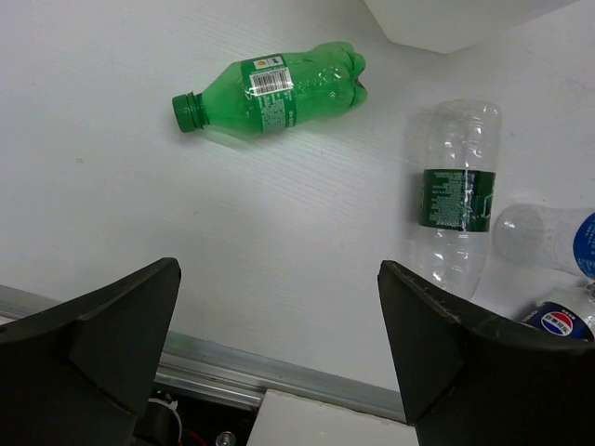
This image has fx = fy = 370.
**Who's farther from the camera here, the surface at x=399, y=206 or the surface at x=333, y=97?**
surface at x=399, y=206

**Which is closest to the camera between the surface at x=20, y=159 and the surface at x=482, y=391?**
surface at x=482, y=391

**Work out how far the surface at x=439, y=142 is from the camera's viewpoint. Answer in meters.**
0.354

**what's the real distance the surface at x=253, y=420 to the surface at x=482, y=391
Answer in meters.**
0.350

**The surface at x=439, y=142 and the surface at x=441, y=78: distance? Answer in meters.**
0.068

